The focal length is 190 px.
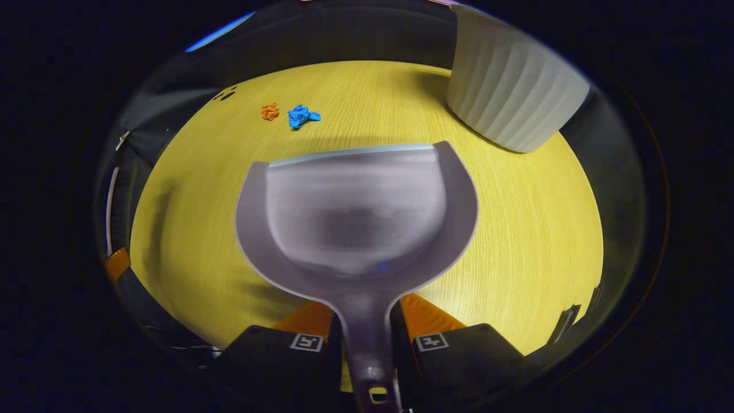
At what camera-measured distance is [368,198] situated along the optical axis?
0.17 metres

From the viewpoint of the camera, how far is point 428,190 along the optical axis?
16.9cm

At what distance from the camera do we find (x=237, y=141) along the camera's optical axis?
0.21 metres

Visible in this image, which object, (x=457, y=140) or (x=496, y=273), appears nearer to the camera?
(x=496, y=273)

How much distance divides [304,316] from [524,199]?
0.26m

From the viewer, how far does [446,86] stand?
0.839 ft

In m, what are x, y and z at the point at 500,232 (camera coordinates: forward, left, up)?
(0.156, -0.140, -0.025)

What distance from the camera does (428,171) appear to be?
173 mm

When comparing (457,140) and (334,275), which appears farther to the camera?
(457,140)

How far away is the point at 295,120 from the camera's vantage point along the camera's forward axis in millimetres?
195

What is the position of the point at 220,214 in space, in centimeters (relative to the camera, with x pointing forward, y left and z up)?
(16.7, 17.6, -0.5)

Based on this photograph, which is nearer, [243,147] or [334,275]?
[334,275]

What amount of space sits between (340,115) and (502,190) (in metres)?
0.23

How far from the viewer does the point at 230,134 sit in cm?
21.7

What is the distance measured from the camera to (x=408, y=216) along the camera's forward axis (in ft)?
0.54

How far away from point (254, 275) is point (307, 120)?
0.23 m

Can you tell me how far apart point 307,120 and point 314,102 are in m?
0.06

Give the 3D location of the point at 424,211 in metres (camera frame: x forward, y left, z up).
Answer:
(0.164, -0.052, 0.000)

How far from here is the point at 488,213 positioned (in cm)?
16.3

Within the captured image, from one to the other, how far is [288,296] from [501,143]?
322 mm

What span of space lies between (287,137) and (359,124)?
9.6 centimetres
